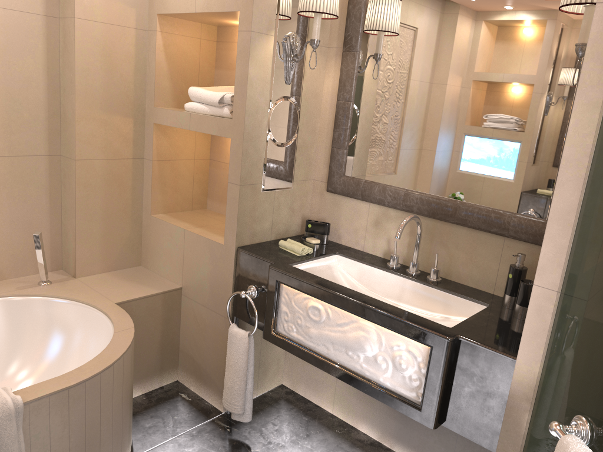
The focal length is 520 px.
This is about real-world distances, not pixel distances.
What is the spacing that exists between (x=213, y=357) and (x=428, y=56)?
5.57 feet

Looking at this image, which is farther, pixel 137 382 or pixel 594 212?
pixel 594 212

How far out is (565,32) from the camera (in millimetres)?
1794

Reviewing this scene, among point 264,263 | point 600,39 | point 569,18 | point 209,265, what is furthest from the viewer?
point 209,265

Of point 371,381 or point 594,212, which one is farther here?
point 594,212

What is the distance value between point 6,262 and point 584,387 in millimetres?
2920

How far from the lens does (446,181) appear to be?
2.15m

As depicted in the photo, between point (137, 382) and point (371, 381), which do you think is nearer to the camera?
point (371, 381)

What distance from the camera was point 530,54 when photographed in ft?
6.16

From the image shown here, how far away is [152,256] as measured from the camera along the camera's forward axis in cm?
282

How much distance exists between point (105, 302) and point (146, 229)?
0.55 meters

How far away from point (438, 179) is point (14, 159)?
1.92m

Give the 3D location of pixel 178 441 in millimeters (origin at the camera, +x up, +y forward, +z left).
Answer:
(-958, 2325, 549)

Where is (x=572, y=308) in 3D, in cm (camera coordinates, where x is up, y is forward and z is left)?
(-43, 271, -140)

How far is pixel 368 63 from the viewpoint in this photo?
91.8 inches

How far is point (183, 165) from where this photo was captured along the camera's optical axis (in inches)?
113

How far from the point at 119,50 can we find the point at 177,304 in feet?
4.20

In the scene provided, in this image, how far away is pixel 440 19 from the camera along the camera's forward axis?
209 cm

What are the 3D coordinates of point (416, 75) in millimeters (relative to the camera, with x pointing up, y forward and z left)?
(629, 2183, -479)

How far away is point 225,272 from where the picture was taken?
242 centimetres

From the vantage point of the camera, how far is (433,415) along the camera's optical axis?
5.63 ft

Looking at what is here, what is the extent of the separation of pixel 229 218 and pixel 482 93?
1176 mm

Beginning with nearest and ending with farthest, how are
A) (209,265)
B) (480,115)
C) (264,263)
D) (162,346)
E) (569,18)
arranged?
(569,18), (480,115), (264,263), (209,265), (162,346)
